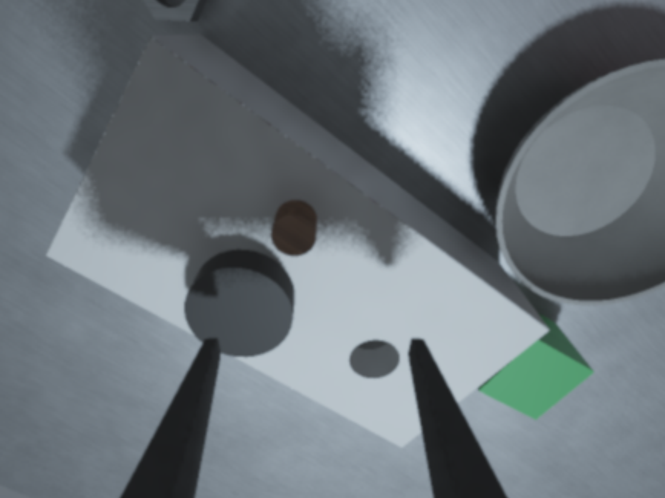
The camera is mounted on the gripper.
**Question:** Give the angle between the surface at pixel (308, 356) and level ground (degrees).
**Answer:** 0 degrees.

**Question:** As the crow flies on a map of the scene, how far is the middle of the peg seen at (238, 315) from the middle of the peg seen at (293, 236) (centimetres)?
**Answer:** 4.3 cm.

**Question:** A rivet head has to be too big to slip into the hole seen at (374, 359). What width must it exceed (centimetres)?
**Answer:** 2.5 cm.

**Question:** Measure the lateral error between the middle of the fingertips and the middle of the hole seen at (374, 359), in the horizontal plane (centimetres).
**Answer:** 5.0 cm.

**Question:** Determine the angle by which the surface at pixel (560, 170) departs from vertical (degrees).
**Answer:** 90 degrees.

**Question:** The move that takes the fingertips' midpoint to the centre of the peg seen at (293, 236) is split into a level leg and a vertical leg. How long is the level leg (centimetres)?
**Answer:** 3.3 cm.

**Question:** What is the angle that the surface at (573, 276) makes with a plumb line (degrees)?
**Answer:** 28 degrees.

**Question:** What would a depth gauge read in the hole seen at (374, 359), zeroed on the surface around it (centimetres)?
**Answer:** 2.2 cm.

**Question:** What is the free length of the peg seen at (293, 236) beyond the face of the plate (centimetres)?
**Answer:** 1.6 cm.

